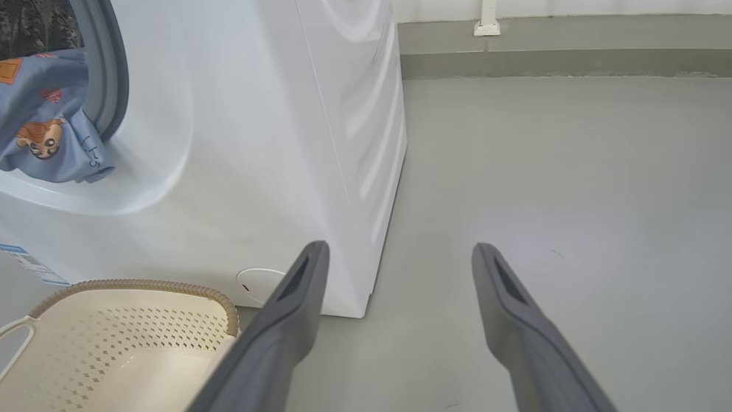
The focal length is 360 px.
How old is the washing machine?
Can't tell from the photo.
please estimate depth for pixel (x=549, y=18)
96.9 centimeters
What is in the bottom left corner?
It is a cream-colored plastic basket with holes in it.
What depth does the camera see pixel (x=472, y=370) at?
43.0 centimeters
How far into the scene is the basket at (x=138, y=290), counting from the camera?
44.5 centimeters
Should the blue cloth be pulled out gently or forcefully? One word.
Gently
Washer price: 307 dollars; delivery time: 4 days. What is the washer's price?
The washer's price is 307 dollars.
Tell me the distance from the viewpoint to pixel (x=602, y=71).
82.2 centimeters
